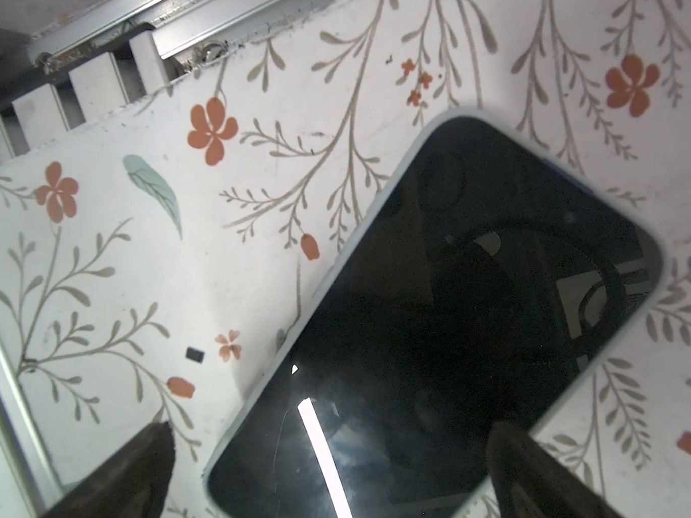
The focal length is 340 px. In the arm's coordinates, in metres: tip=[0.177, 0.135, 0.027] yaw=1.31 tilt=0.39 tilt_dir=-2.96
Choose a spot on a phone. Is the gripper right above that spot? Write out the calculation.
Phone: pixel (452, 315)
Going straight down, the gripper lands at: (336, 409)
Gap right in the picture: about 0.035 m
Gap up in the picture: about 0.031 m
Picture right, in the arm's axes = (cos(yaw), sin(yaw)) = (cos(1.31), sin(1.31)) = (0.258, 0.966)
Picture up, in the arm's axes = (-sin(yaw), cos(yaw)) = (-0.966, 0.258)
Move = gap right * picture right + gap up * picture up = 0.035 * (0.258, 0.966) + 0.031 * (-0.966, 0.258) = (-0.021, 0.042) m
Target = tip + move = (0.177, 0.135) + (-0.021, 0.042) = (0.156, 0.177) m
Length of the move = sqrt((-0.021)^2 + 0.042^2) = 0.047 m
Lined up (within 0.02 m)? 0.047 >= 0.02, so no
